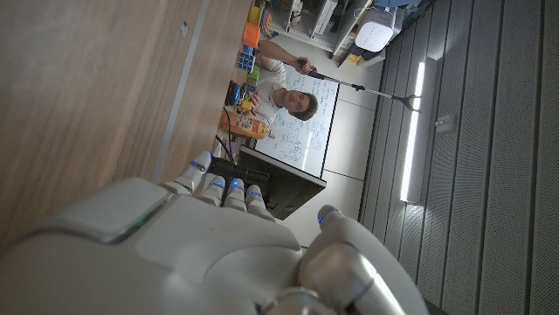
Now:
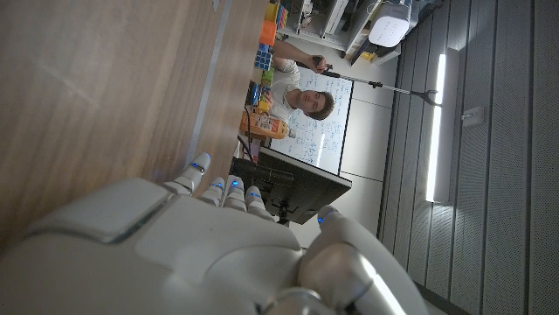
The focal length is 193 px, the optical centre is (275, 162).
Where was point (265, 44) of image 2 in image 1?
[249, 46]
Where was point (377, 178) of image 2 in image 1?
[359, 177]
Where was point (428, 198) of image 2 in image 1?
[402, 197]
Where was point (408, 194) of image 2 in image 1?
[385, 193]
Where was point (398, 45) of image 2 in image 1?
[383, 51]
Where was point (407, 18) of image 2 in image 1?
[391, 26]
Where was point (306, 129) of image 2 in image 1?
[292, 128]
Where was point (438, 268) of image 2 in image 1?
[408, 262]
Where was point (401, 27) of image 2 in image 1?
[385, 34]
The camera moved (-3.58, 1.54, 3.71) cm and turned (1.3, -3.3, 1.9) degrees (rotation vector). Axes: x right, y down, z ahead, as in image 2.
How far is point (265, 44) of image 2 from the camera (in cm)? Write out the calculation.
Match in image 1: (249, 46)
Lens distortion: small, but non-square pixels can throw off triangulation
Depth ≈ 72.8 cm
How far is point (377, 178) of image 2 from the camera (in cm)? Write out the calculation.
Match in image 1: (359, 177)
Lens distortion: small
With the camera's turn undone = (359, 177) rotated by (-1.3, 3.3, -1.9) degrees = (373, 179)
Disparity in x = 373 − 377 = -4 px, too small to triangulate
Depth ≈ 232.7 cm
